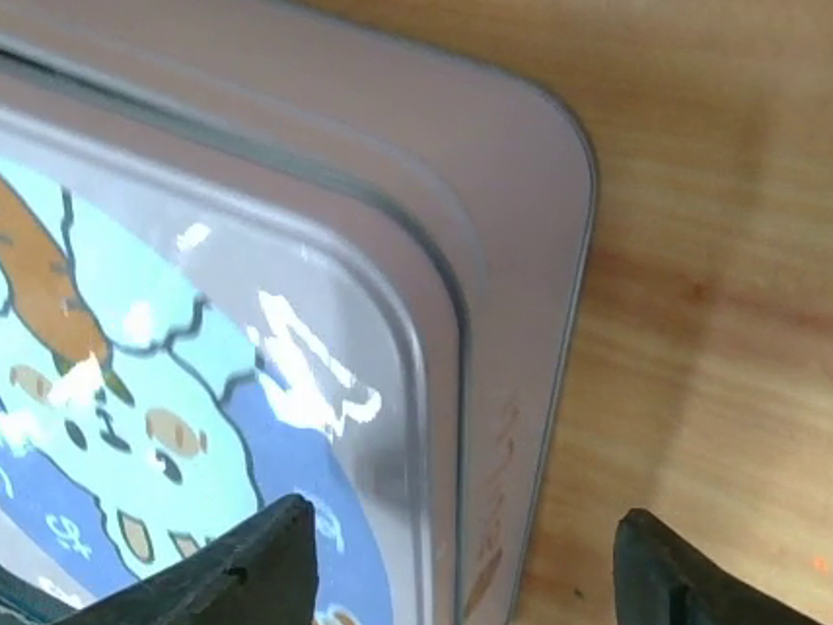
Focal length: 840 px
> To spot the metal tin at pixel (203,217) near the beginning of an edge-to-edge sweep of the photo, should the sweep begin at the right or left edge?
left
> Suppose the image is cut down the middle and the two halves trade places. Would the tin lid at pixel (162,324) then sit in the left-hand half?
no
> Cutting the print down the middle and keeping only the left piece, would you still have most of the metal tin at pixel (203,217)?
yes
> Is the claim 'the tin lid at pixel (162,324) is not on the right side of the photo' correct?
yes
